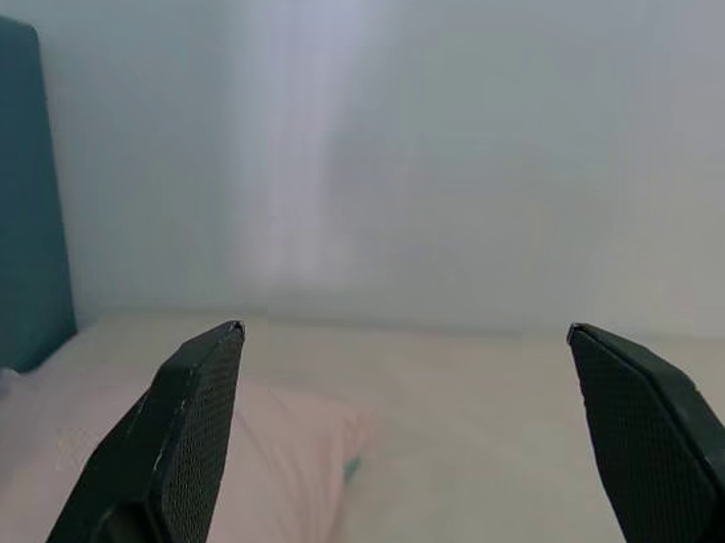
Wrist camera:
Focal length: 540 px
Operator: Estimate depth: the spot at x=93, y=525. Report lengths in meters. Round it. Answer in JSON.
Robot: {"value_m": 0.06}
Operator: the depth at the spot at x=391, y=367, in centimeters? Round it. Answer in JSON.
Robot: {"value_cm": 79}
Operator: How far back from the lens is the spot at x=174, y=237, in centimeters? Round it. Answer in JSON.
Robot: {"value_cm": 86}
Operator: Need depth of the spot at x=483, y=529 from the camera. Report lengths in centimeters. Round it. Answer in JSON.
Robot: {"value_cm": 54}
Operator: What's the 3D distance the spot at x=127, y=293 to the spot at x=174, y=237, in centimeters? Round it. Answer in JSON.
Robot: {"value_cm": 13}
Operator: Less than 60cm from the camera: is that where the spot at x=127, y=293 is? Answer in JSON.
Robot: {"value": false}
